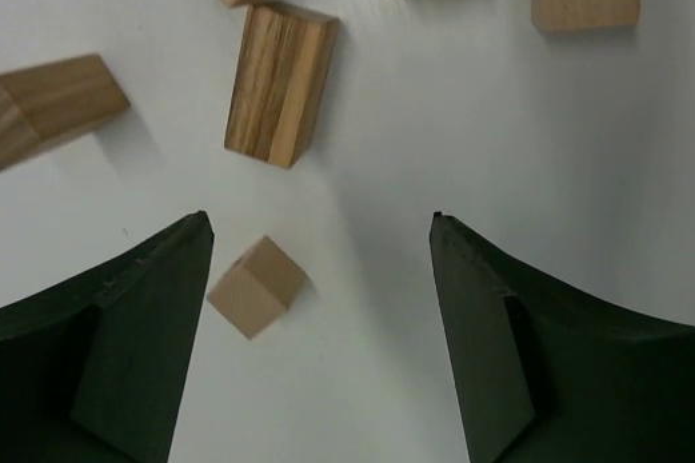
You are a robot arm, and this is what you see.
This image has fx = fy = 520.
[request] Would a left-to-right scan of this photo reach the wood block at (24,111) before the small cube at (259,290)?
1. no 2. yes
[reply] 2
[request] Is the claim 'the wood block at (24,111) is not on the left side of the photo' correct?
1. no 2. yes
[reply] 1
